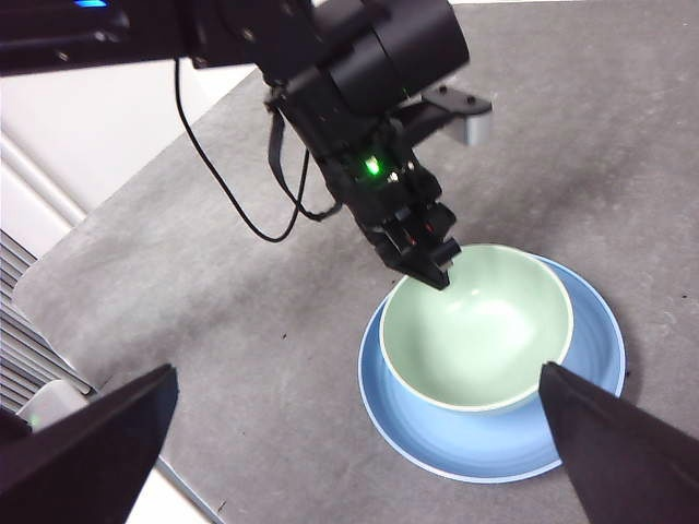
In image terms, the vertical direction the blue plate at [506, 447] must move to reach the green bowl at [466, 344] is up.
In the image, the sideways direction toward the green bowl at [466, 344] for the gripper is right.
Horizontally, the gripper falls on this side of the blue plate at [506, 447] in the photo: left
